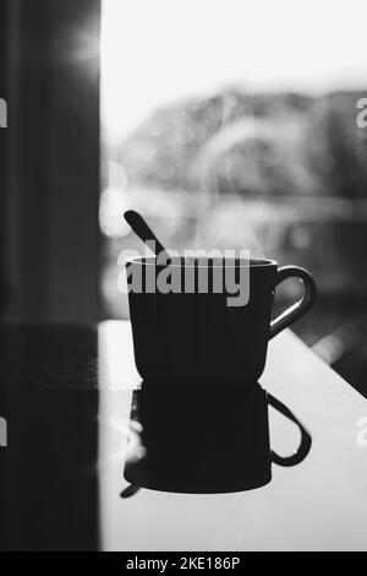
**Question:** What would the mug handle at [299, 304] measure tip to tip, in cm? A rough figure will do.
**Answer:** 5 cm.

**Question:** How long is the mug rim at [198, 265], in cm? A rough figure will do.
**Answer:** 9 cm.

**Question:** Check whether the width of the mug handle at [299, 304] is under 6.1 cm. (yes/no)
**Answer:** Yes.

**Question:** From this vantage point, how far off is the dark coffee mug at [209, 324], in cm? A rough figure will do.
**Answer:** 65 cm.

